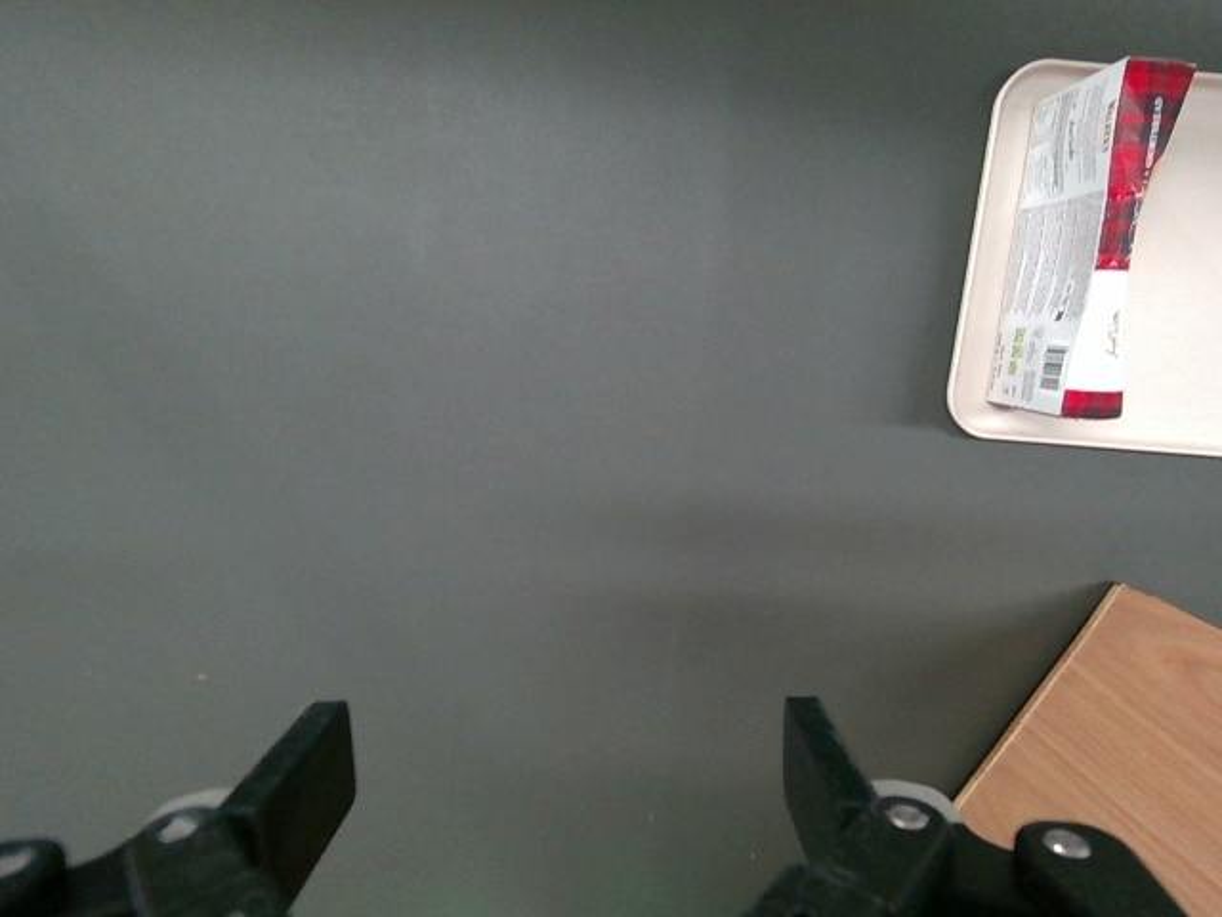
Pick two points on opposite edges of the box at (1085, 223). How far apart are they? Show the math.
Real size ~ 20.8 cm
Endpoints: (1045, 412), (1119, 63)
Apparent size = sqrt((1119 - 1045)**2 + (412 - 63)**2) = 357 px
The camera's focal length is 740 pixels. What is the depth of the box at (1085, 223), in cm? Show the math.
Depth = focal length * real size / apparent size = 740 * 20.8 / 357 = 43.1 cm
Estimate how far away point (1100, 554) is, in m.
0.589
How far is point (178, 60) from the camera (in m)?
0.508
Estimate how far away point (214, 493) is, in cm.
57.1
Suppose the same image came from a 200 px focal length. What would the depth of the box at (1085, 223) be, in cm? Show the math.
Depth = focal length * real size / apparent size = 200 * 20.8 / 357 = 11.7 cm
